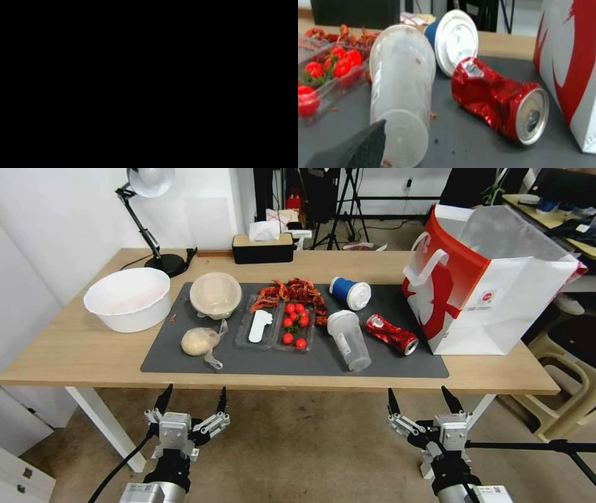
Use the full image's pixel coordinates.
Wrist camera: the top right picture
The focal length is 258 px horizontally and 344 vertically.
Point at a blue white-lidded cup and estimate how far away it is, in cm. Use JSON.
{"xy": [455, 39], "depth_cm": 47.5}
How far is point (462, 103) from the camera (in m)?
0.38
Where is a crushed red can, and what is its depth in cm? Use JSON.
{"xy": [500, 101], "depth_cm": 31.8}
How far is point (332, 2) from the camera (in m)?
0.72
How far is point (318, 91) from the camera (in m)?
0.34
